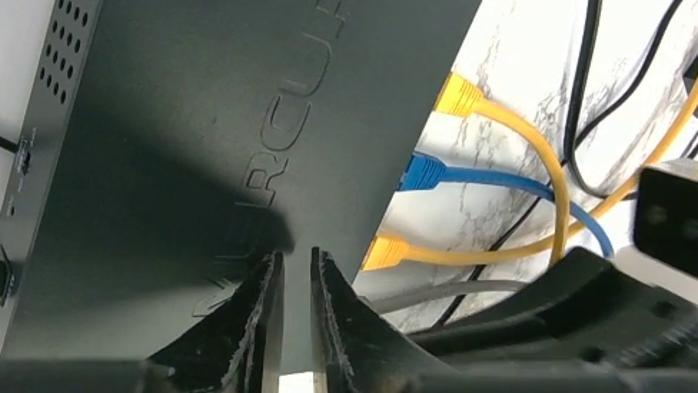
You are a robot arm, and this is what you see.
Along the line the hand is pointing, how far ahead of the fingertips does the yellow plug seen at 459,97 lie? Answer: 65 millimetres from the fingertips.
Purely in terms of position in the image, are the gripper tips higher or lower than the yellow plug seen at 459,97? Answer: In the image, the gripper tips appear lower than the yellow plug seen at 459,97.
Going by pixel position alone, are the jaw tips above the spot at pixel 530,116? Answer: No.
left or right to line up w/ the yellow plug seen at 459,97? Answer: Right.
